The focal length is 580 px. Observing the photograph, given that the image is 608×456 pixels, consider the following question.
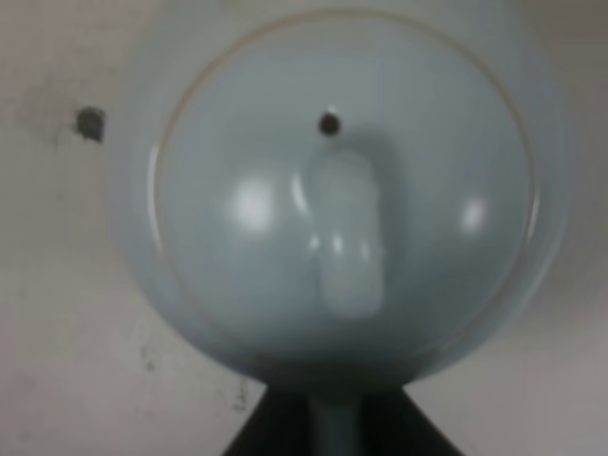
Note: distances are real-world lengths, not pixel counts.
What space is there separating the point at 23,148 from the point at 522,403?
159mm

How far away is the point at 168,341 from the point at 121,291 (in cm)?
2.0

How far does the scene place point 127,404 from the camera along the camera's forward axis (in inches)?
6.75

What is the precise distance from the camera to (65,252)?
0.17 meters

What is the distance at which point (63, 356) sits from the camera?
0.560 ft

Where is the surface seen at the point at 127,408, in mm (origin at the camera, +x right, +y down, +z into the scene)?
(-53, 53, 172)

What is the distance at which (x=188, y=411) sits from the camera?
0.561ft

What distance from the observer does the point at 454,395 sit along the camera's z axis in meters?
0.17

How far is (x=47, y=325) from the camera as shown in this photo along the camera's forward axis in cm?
17.0

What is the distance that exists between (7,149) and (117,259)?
43 mm

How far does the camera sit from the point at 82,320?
169mm

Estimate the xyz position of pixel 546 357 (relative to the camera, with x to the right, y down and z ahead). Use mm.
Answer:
(68, 36, 165)

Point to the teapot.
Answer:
(343, 209)

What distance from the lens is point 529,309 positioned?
163 millimetres

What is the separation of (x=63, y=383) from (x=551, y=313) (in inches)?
5.59
